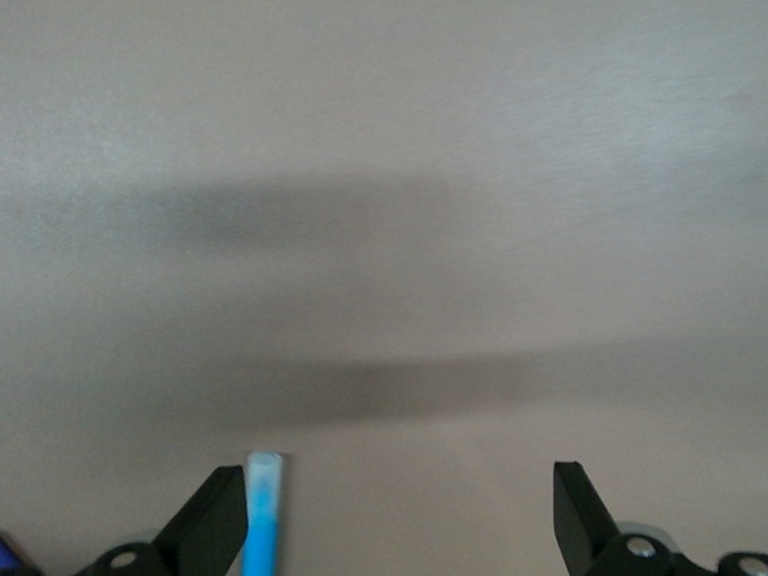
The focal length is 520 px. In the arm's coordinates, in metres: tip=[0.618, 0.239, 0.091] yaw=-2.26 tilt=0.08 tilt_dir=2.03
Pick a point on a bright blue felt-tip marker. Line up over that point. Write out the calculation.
Bright blue felt-tip marker: pixel (265, 466)
Going straight down, the gripper lands at: (417, 369)
Gap right in the picture: about -0.078 m
Gap up in the picture: about -0.050 m
Picture right, in the arm's axes = (cos(yaw), sin(yaw)) = (cos(-2.26), sin(-2.26)) = (-0.636, -0.772)
Picture up, in the arm's axes = (-sin(yaw), cos(yaw)) = (0.772, -0.636)
Move = gap right * picture right + gap up * picture up = -0.078 * (-0.636, -0.772) + (-0.050) * (0.772, -0.636) = (0.011, 0.092) m
New position = tip + move = (0.618, 0.239) + (0.011, 0.092) = (0.629, 0.331) m
Length of the move = sqrt(0.011^2 + 0.092^2) = 0.093 m
Lined up before moving (within 0.02 m)? 0.093 >= 0.02, so no
